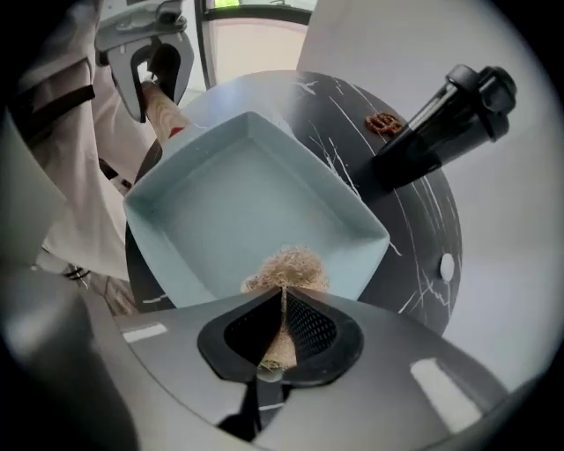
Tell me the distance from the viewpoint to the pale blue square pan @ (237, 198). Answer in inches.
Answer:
Approximately 5.0 inches.
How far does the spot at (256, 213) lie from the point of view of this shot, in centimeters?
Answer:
I'd estimate 12.7 centimeters.
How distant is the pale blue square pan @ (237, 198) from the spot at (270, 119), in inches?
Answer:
Close to 5.3 inches.
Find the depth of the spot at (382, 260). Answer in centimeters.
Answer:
Approximately 14.4 centimeters.
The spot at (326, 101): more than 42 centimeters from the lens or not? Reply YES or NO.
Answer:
NO.
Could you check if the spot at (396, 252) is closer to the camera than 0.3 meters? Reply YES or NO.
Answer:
YES.
